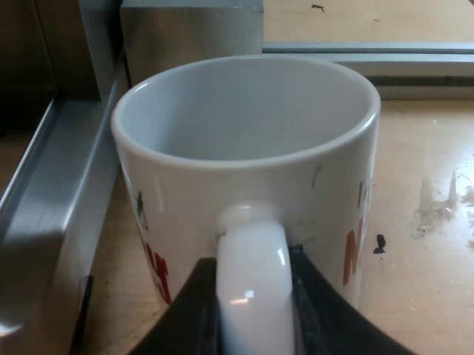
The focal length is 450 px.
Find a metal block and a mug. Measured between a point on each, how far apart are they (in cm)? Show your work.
Metal block: pixel (192, 29), depth ~ 24.8 cm
Mug: pixel (244, 148), depth ~ 19.1 cm
Difference in the image plane ~ 7.5 cm
Depth difference = 24.8 - 19.1 = 5.7 cm
Distance = sqrt(difference in the image plane**2 + depth difference**2) = sqrt(7.5**2 + 5.7**2) = 9.4 cm
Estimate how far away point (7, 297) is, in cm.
14.1
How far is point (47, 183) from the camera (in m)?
0.178
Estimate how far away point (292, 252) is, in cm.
10.4
